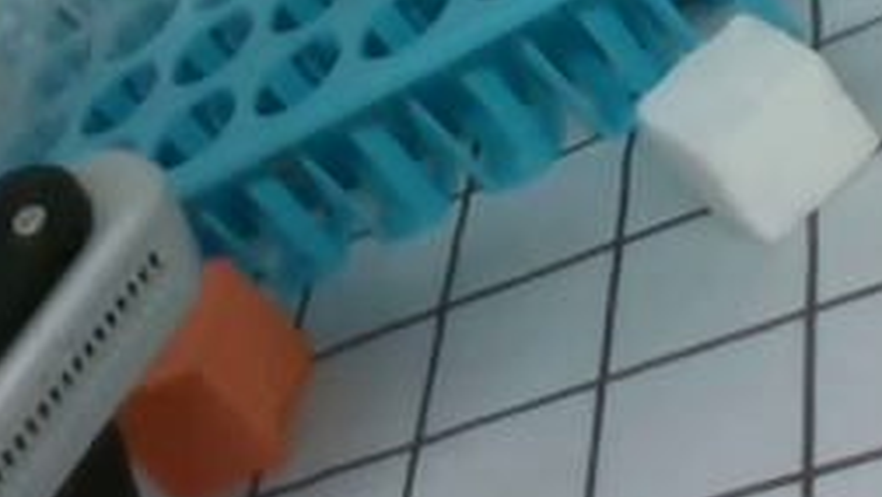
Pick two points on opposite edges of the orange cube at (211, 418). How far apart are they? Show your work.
True size ≈ 4.8 cm
Edges: (166, 495), (278, 306)
Size in the image = √((278 - 166)² + (495 - 306)²) = 220 px
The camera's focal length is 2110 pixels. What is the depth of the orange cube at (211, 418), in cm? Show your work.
Distance from the camera = focal length × true size / size in the image = 2110 × 4.8 / 220 = 46.0 cm
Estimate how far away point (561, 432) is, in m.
0.41
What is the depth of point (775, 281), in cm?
40.1
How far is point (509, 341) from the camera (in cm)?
43.7
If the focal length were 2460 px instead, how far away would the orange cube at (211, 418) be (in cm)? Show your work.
Distance from the camera = focal length × true size / size in the image = 2460 × 4.8 / 220 = 53.7 cm
